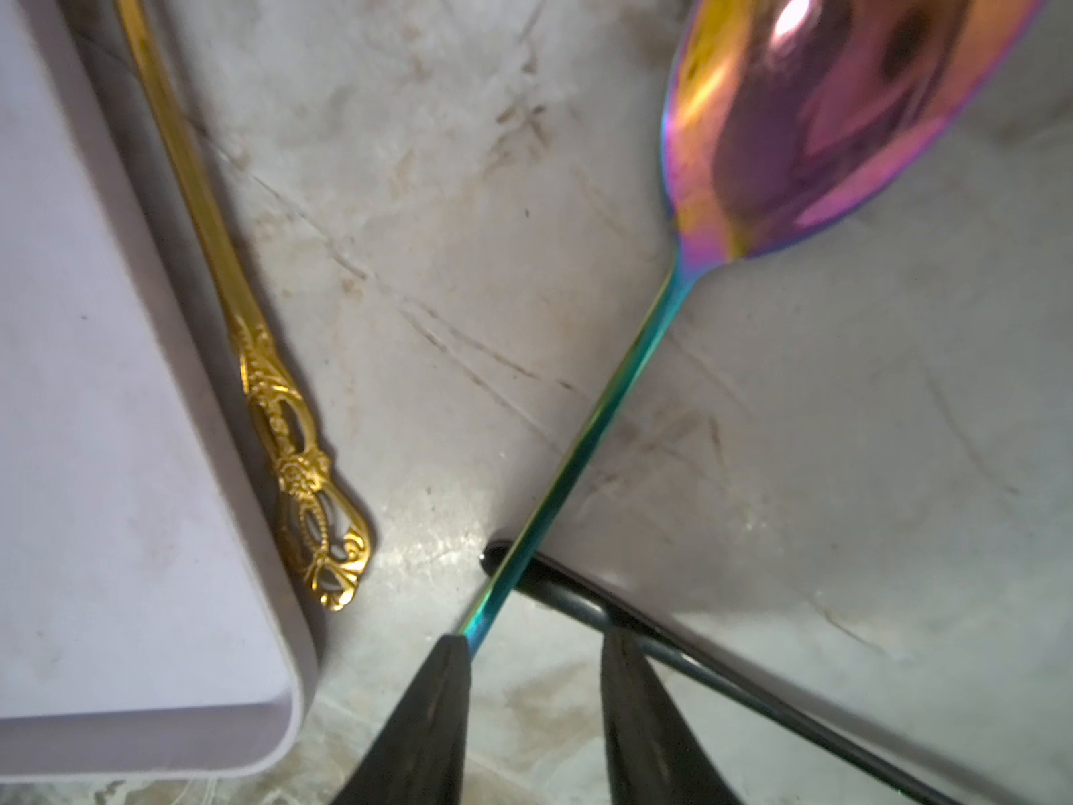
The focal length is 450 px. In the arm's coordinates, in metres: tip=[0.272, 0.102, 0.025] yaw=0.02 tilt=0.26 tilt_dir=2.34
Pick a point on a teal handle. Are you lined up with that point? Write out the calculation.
Teal handle: pixel (503, 579)
Spot straight below the gripper: (549, 611)
Gap right in the picture ≈ -0.010 m
Gap up in the picture ≈ 0.009 m
Picture right, in the arm's axes = (cos(yaw), sin(yaw)) = (cos(0.02), sin(0.02)) = (1.000, 0.020)
Picture up, in the arm's axes = (-sin(yaw), cos(yaw)) = (-0.020, 1.000)
Move = gap right × picture right + gap up × picture up = -0.010 × (1.000, 0.020) + 0.009 × (-0.020, 1.000) = (-0.010, 0.009) m
Target = tip + move = (0.272, 0.102) + (-0.010, 0.009) = (0.262, 0.111) m
Length of the move = √((-0.010)² + 0.009²) = 0.013 m
Lined up (within 0.02 m)? 0.013 < 0.02, so yes
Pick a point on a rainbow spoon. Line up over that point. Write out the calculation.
Rainbow spoon: pixel (812, 90)
Spot straight below the gripper: (549, 611)
Gap right in the picture ≈ 0.036 m
Gap up in the picture ≈ 0.094 m
Picture right, in the arm's axes = (cos(yaw), sin(yaw)) = (cos(0.02), sin(0.02)) = (1.000, 0.020)
Picture up, in the arm's axes = (-sin(yaw), cos(yaw)) = (-0.020, 1.000)
Move = gap right × picture right + gap up × picture up = 0.036 × (1.000, 0.020) + 0.094 × (-0.020, 1.000) = (0.034, 0.095) m
Target = tip + move = (0.272, 0.102) + (0.034, 0.095) = (0.306, 0.197) m
Length of the move = √(0.034² + 0.095²) = 0.101 m
Already lined up (within 0.02 m)? 0.101 ≥ 0.02, so no
